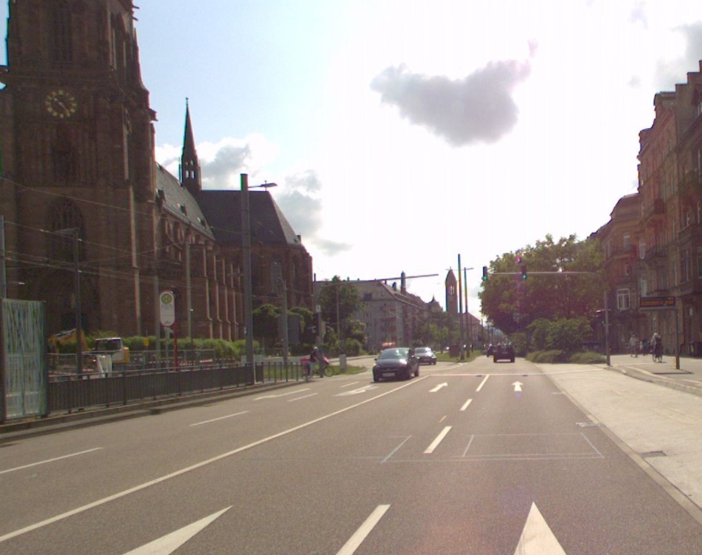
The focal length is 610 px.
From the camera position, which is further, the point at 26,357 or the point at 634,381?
the point at 634,381

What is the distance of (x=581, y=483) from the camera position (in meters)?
6.03

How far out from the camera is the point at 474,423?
11883 mm

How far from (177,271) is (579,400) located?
255 ft

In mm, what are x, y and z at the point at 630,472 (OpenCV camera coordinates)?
(3198, 2200, 6354)

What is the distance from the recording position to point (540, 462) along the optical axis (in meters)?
7.39

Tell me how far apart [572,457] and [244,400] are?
1655cm

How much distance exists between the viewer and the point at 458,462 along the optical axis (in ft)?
25.0

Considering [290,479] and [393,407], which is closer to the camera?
[290,479]

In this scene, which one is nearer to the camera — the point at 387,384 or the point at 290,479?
the point at 290,479

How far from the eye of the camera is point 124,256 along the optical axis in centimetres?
7907

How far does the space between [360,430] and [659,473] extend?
6243 millimetres

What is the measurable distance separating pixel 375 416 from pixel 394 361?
49.1 feet

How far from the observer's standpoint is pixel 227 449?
1015 cm

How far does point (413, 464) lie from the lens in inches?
310

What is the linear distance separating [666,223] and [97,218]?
60.6 m

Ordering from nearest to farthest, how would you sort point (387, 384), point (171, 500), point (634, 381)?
point (171, 500)
point (634, 381)
point (387, 384)

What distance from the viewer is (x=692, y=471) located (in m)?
6.05

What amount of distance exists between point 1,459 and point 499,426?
8332mm

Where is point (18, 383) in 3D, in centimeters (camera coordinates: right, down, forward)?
(-693, 241, 1575)

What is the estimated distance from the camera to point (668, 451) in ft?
24.6

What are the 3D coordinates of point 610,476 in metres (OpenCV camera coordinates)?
(2.89, 2.20, 6.24)

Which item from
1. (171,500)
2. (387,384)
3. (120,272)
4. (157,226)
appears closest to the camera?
(171,500)
